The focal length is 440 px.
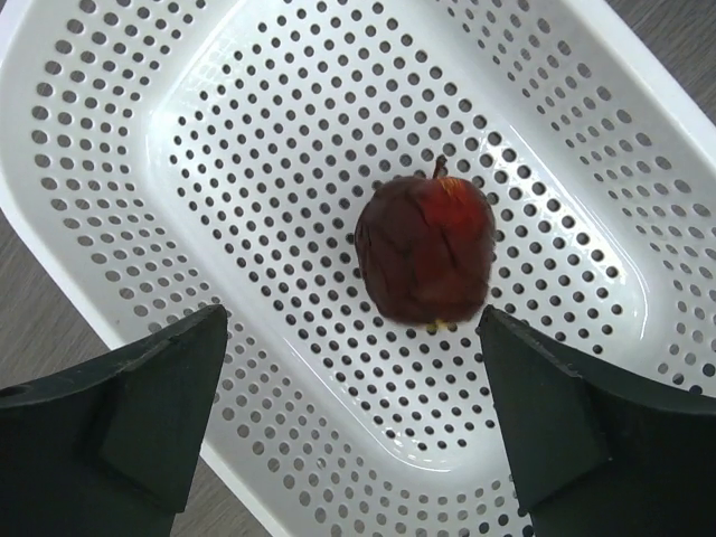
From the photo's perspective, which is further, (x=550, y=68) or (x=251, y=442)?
(x=251, y=442)

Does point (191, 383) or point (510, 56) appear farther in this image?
point (510, 56)

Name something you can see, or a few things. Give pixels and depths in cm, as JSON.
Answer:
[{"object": "white perforated basket", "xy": [133, 134], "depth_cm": 26.5}]

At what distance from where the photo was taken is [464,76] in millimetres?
233

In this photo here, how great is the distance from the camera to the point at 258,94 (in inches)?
10.17

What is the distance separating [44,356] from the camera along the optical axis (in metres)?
0.327

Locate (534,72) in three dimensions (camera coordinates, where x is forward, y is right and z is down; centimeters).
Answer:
(19.7, 7.9, -8.9)

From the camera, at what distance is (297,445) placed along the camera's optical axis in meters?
0.241

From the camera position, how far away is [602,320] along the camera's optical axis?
0.238m

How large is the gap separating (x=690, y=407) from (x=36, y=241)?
0.248 meters

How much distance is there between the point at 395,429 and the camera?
272 mm

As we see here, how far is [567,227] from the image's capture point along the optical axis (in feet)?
0.769

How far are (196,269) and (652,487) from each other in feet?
0.836

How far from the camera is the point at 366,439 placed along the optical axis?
274 millimetres

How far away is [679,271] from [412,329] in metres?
0.139

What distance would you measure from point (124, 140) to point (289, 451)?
0.672ft

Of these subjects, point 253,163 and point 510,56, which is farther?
point 253,163

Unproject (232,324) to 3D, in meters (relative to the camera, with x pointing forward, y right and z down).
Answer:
(0.264, -0.077, 0.034)
